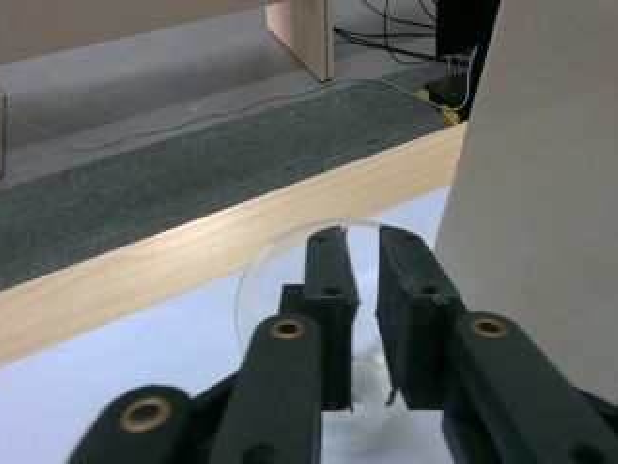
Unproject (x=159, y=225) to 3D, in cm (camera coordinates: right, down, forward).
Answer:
(-41.4, -1.9, 118.4)

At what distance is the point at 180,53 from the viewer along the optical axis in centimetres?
182.9

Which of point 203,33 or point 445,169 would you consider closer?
point 445,169

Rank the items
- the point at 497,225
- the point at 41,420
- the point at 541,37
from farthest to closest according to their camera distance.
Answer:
the point at 41,420 → the point at 497,225 → the point at 541,37

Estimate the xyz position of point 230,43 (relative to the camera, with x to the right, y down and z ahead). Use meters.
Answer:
(-0.346, -0.836, 1.873)

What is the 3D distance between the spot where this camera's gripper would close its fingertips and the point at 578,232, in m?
0.066

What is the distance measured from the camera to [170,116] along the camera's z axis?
4.980 ft

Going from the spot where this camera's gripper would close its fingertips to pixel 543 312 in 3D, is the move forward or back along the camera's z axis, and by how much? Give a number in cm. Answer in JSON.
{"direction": "forward", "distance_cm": 3.2}

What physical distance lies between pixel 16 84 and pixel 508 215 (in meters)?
2.066

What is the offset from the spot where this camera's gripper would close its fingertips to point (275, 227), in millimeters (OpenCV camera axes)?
(-39, -11, 195)

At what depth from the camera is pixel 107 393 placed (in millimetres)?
215

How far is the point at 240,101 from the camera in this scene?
5.147 feet

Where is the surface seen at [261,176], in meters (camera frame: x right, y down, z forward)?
(-0.144, -0.169, 1.297)

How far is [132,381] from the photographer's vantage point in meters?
0.218

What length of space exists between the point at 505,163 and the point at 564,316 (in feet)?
0.182

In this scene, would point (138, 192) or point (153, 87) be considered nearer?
point (138, 192)

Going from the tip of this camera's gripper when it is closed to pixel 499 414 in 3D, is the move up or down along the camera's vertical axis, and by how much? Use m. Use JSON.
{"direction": "down", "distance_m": 0.017}

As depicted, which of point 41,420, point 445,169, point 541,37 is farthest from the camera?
point 445,169

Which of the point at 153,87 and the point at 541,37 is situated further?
the point at 153,87

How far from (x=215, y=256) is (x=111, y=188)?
3.739 ft

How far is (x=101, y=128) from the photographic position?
1492 mm

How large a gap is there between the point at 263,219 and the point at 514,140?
0.691ft

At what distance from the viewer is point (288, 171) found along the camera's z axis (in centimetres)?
131.0

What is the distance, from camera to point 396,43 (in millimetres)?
1806

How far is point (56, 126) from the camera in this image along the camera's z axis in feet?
4.944

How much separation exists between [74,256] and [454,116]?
4.145 ft

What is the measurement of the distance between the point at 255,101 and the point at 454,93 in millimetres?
728
